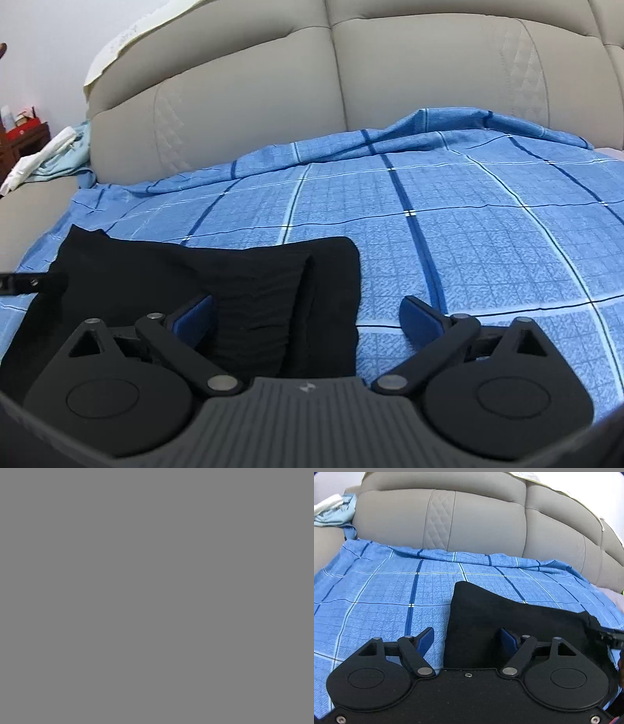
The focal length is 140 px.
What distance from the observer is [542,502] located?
0.474m

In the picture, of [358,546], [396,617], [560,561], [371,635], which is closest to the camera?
[371,635]

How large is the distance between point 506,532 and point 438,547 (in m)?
0.247

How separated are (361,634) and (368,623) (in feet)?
0.071

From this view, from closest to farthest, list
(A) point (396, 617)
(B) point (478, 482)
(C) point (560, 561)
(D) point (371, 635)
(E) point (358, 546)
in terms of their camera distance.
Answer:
(D) point (371, 635)
(A) point (396, 617)
(E) point (358, 546)
(B) point (478, 482)
(C) point (560, 561)

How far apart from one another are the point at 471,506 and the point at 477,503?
0.027 m

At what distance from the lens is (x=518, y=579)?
36.2 cm

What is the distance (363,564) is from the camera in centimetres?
30.0

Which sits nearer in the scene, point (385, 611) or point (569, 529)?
point (385, 611)

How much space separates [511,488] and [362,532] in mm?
581

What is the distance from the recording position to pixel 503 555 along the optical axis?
17.41 inches

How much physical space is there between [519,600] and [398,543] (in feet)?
1.308

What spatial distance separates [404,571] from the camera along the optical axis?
306 millimetres

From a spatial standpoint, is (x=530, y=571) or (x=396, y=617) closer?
(x=396, y=617)

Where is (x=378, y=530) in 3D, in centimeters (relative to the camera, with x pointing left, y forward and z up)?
(31.1, 38.4, 21.6)

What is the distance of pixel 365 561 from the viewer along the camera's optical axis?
0.317 metres

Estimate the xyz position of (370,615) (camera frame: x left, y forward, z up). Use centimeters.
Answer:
(15.1, 17.9, -3.4)

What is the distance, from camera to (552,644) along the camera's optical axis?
78 mm

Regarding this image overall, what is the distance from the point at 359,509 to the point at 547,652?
0.649 meters

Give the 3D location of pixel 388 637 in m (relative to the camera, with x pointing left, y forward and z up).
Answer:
(0.105, 0.160, -0.058)

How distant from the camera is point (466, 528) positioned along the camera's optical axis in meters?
0.434

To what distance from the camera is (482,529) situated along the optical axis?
449 millimetres

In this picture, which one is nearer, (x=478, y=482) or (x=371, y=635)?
(x=371, y=635)
